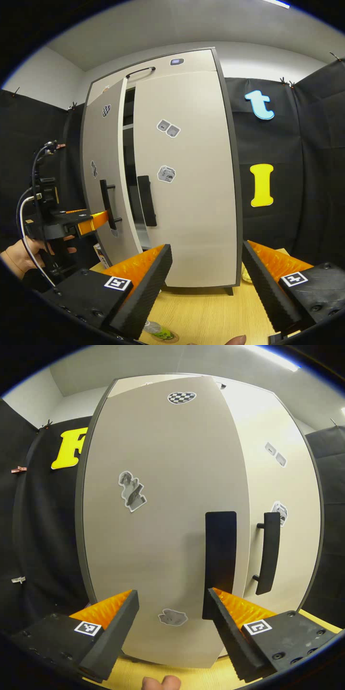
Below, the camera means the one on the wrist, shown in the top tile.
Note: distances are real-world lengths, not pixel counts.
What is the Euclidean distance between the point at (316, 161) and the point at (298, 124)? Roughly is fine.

37 cm

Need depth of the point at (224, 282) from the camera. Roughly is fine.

37 cm

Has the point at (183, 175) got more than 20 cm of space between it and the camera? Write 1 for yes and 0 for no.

1

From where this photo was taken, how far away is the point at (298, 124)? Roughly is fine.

81 cm

